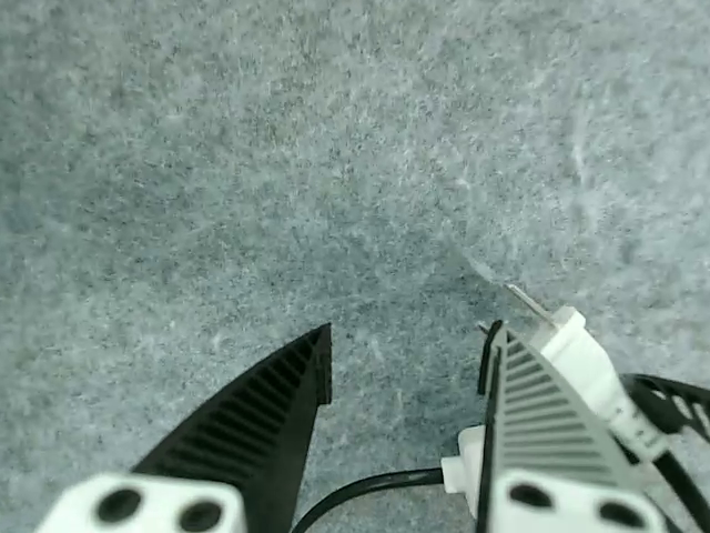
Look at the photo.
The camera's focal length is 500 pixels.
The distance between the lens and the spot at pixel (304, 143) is 15 cm.
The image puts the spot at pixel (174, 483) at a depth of 8 cm.
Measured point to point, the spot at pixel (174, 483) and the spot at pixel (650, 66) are 16 cm apart.
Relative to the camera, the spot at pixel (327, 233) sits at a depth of 16 cm.
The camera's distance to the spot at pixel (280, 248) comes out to 16 cm.
